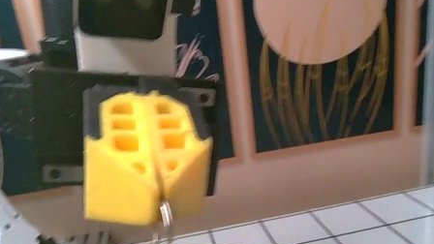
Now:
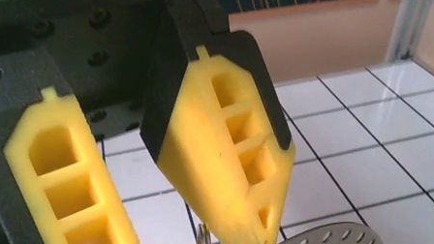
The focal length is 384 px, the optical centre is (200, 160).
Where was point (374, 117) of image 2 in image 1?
[415, 231]
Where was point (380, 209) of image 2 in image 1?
out of view
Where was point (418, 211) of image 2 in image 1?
out of view
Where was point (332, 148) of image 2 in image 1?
out of view
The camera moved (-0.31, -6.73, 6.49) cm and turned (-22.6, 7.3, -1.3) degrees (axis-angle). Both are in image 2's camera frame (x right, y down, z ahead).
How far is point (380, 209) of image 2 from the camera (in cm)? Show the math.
Match in image 1: out of view, so can't triangulate
Depth ≈ 47.4 cm
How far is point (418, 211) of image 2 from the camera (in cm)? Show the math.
Match in image 1: out of view, so can't triangulate
Depth ≈ 46.8 cm
